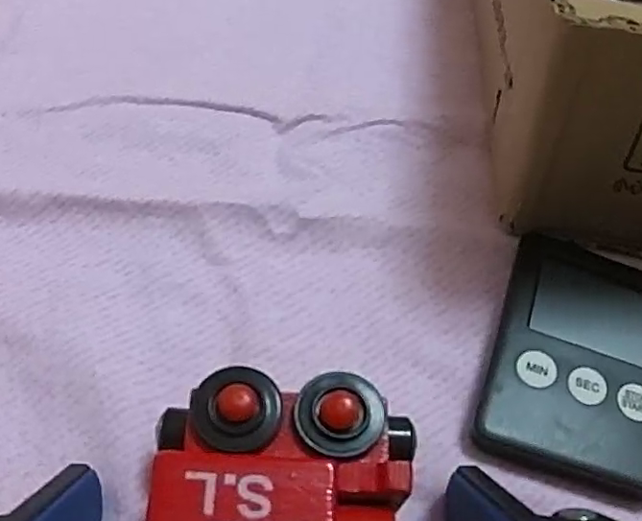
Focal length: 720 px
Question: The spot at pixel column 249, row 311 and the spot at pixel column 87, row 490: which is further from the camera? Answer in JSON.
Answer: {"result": "spot at pixel column 249, row 311"}

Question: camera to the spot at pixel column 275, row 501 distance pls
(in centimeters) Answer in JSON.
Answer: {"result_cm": 12.5}

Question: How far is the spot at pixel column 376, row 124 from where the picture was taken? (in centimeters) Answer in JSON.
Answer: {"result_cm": 23.6}

